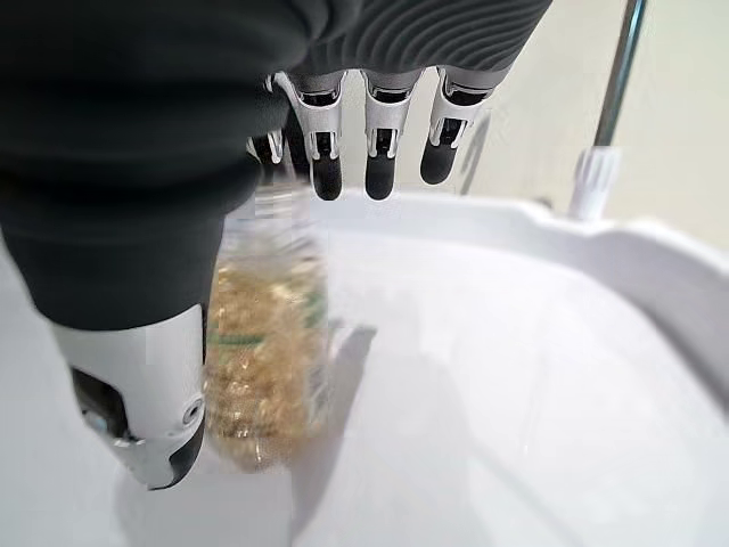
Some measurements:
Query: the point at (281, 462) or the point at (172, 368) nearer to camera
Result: point at (172, 368)
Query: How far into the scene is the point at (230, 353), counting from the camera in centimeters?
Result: 10.8
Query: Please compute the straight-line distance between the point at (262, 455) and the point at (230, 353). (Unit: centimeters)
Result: 5.3
